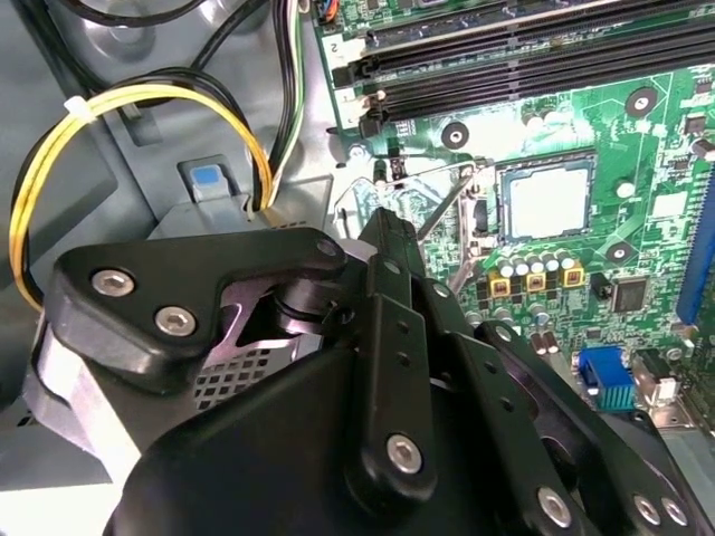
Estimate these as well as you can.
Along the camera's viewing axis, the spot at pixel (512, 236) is 0.212 m out.
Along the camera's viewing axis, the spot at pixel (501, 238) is 0.217 m out.
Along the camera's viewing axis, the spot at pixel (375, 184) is 0.203 m out.
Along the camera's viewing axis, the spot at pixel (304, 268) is 0.104 m out.
